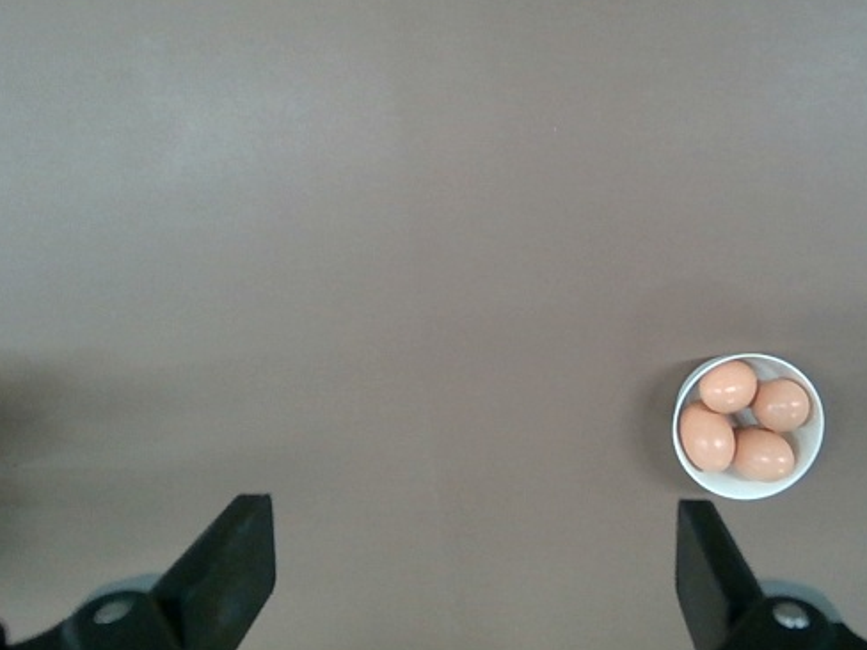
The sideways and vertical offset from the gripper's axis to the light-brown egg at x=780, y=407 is 0.212 m right and 0.094 m down.
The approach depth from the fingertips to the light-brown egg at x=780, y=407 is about 0.358 m.
